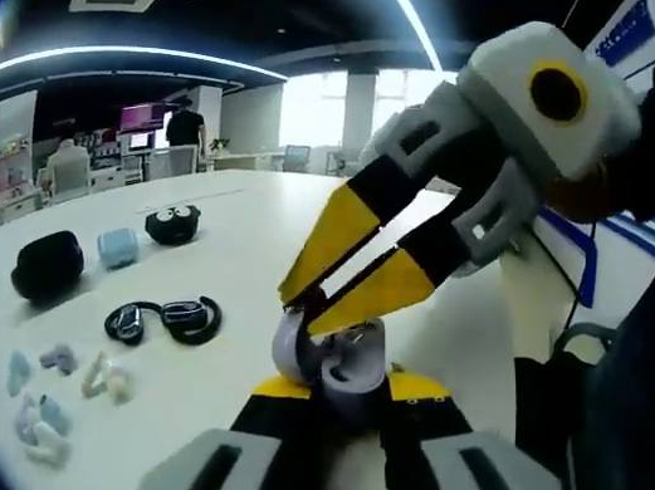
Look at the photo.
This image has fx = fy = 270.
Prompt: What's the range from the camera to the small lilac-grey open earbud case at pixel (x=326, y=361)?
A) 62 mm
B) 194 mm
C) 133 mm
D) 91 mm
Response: D) 91 mm

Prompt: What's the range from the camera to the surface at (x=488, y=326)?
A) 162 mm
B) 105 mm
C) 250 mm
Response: A) 162 mm

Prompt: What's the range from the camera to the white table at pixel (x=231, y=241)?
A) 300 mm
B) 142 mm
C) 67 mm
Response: A) 300 mm

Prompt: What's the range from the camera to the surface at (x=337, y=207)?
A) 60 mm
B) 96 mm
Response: B) 96 mm

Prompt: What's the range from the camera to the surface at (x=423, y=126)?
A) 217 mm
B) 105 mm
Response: B) 105 mm

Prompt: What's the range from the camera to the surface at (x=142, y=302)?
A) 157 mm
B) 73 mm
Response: A) 157 mm

